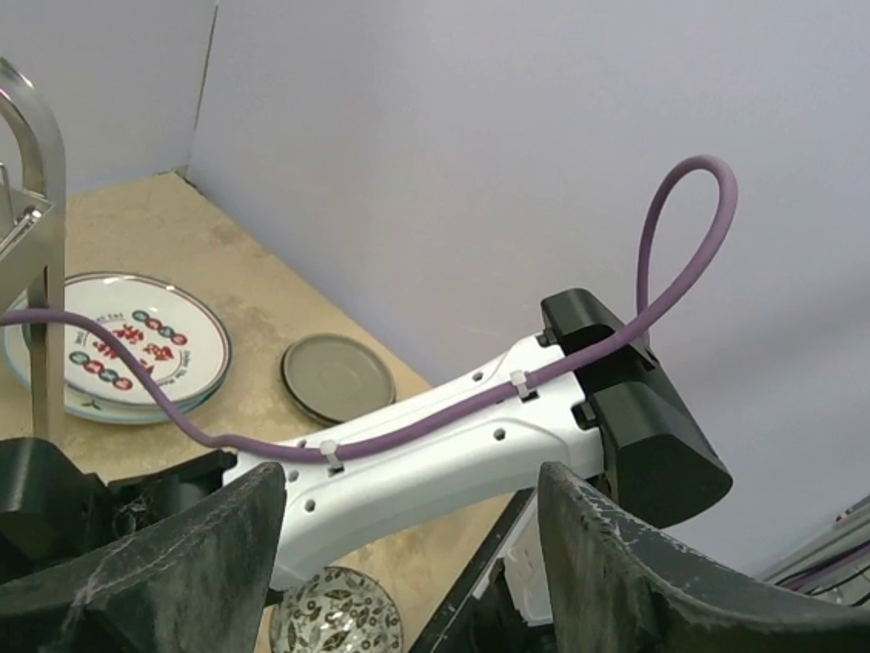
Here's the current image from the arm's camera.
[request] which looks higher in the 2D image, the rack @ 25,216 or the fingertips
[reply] The rack @ 25,216
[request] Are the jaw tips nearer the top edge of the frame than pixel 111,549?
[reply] Yes
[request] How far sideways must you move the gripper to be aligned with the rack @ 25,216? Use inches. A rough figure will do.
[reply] Left: 7 in
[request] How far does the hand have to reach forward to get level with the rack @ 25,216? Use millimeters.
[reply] 140 mm
